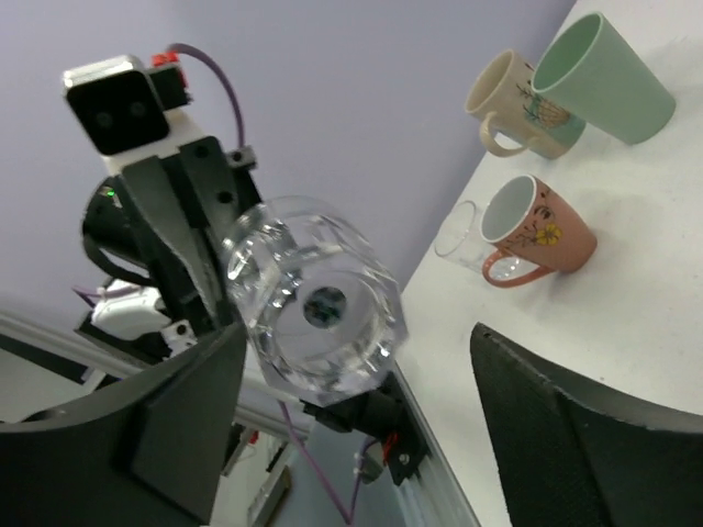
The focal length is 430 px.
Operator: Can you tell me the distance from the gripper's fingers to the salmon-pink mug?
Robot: 32.0 centimetres
